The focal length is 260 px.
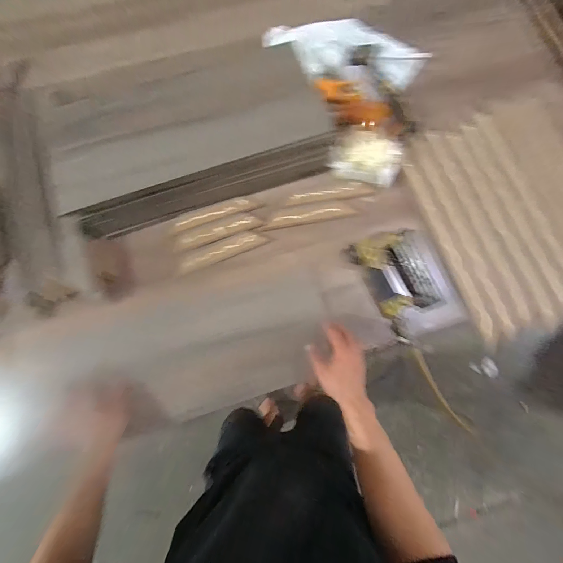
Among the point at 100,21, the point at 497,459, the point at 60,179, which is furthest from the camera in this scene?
the point at 497,459

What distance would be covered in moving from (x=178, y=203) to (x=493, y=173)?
71.9 centimetres

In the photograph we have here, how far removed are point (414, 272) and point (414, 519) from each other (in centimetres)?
40.7

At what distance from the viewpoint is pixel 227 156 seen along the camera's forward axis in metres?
0.557

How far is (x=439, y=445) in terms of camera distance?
1.267 m

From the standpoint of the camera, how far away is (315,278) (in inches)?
21.79

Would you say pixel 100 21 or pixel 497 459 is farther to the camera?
pixel 497 459

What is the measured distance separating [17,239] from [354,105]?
2.610 ft

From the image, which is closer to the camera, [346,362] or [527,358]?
[346,362]

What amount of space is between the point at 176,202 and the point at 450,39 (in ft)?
2.611

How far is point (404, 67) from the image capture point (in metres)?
0.644

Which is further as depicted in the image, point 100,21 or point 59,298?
point 100,21

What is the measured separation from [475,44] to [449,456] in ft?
5.234

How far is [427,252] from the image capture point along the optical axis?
0.564 meters

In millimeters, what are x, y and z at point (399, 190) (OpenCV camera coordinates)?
(273, -210, 597)

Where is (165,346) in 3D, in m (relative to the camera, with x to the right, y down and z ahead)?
(-0.241, 0.135, 0.535)

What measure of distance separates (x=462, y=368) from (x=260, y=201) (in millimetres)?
1321

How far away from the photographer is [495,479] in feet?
3.767

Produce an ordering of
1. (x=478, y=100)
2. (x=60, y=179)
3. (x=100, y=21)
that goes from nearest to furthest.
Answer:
(x=60, y=179) → (x=478, y=100) → (x=100, y=21)

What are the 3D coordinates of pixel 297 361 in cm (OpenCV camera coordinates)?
(3.3, 15.9, 51.1)

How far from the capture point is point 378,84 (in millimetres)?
637

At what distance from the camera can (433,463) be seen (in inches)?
49.38

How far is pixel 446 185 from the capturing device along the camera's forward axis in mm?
601
